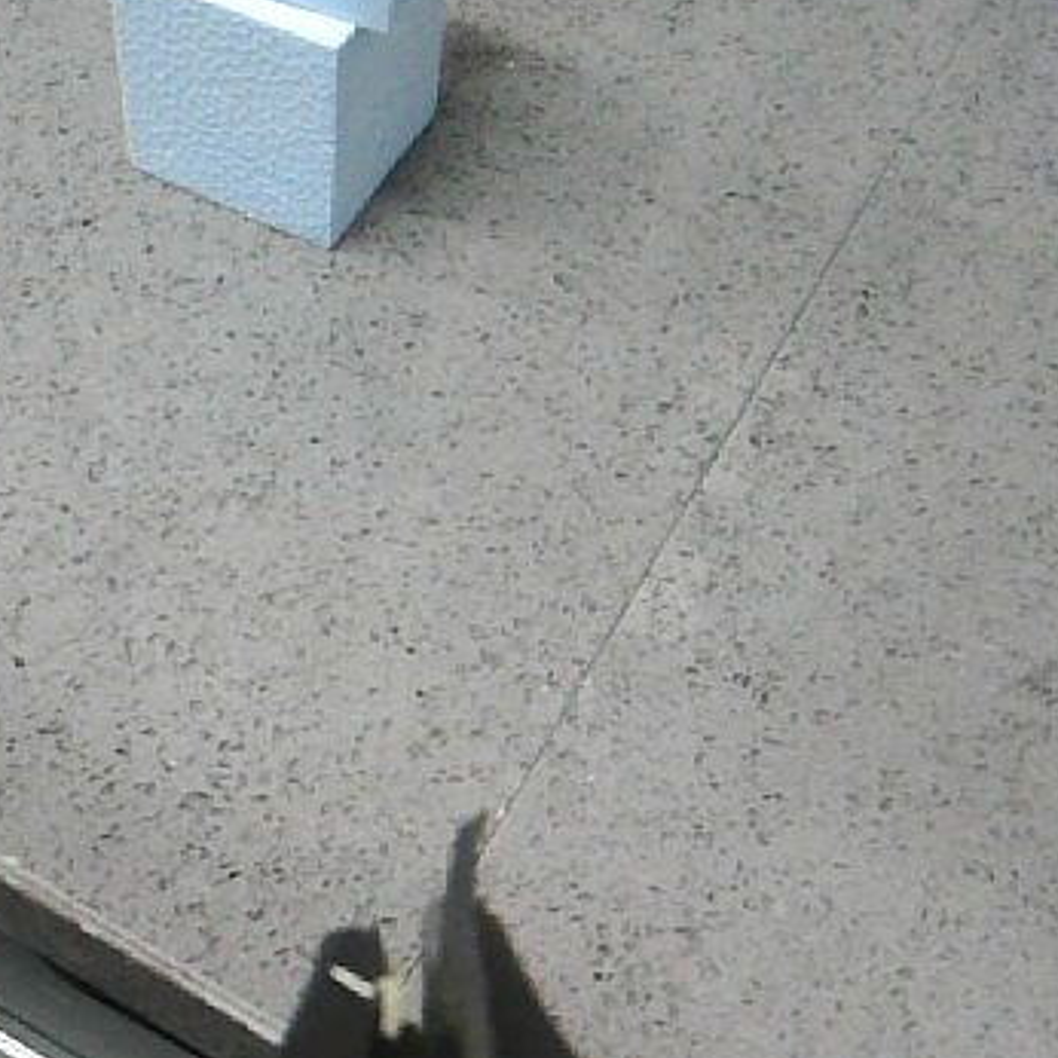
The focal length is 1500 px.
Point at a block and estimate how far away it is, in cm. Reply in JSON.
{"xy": [279, 111], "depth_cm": 35.2}
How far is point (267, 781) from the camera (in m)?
0.301
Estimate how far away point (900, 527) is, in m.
0.346
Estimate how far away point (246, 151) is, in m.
0.367
